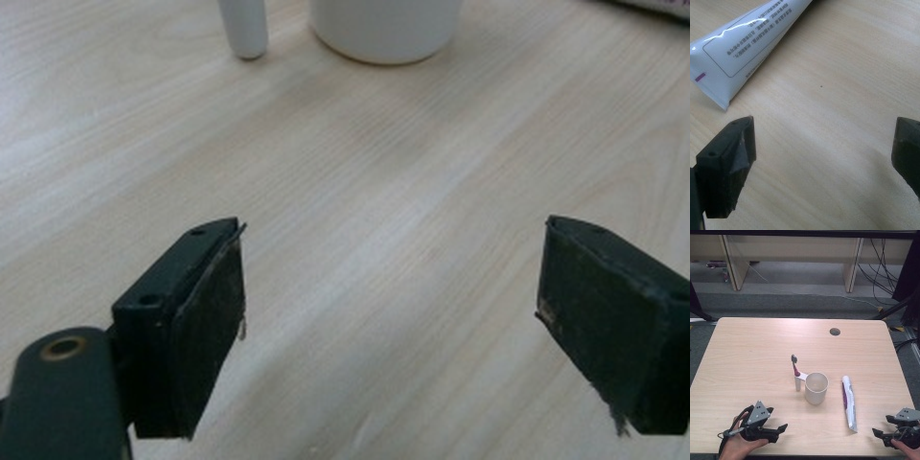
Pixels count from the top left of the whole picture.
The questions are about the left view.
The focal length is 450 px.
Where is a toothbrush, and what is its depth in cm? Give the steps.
Position in the image: (240, 11)
Opposite edges: (222, 13), (265, 9)
Apparent size = sqrt((265 - 222)^2 + (13 - 9)^2) = 43 px
Real size: about 1.7 cm
Distance from the camera = focal length * real size / apparent size = 450 * 1.7 / 43 = 17.8 cm
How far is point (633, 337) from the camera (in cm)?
7.0
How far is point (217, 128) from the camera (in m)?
0.17
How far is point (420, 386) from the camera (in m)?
0.12
